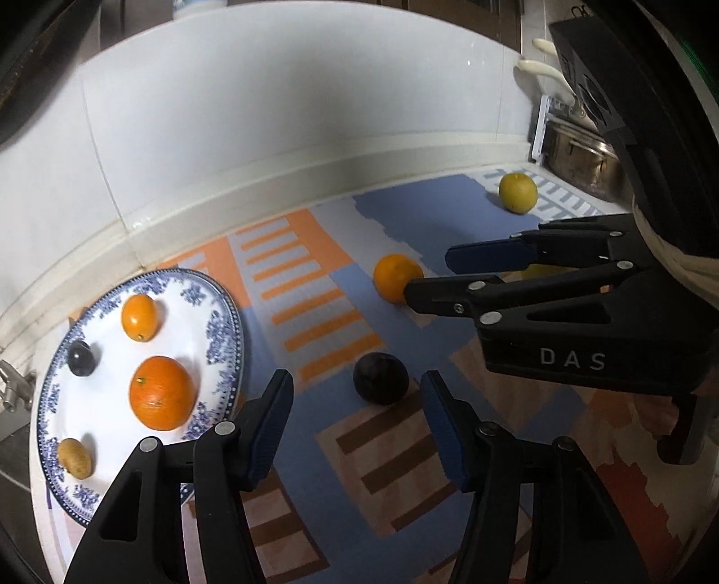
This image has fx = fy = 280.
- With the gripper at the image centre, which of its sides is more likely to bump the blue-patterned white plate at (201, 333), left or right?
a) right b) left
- b
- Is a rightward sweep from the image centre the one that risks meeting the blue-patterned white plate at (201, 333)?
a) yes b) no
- b
